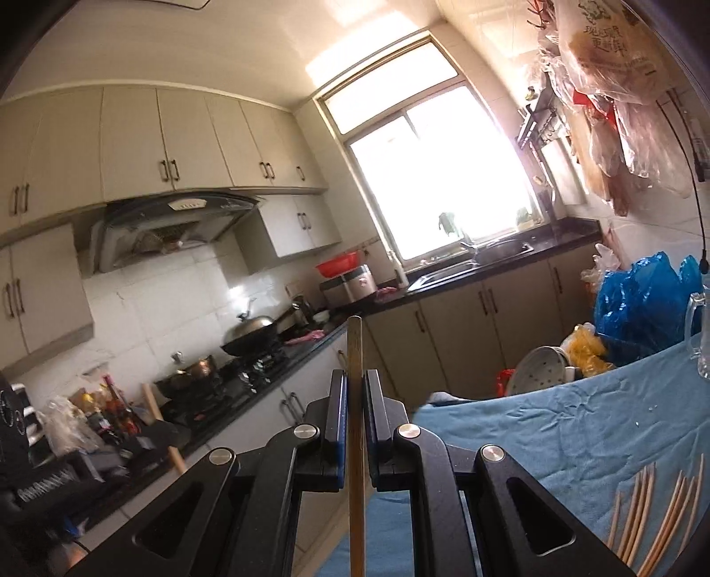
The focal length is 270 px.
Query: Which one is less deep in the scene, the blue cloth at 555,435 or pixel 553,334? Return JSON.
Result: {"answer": "blue cloth at 555,435"}
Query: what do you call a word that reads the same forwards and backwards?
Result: A palindrome
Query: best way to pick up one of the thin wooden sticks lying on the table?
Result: Pinch it gently around the middle.
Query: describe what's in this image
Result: A tilted wide-angle view of a kitchen with pale cabinets, a stove under a range hood, a bright window over the sink, and a two-jaw gripper in front of a table covered in blue fabric.
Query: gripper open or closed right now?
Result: It's nearly closed, with the jaws on either side of a thin wooden stick.
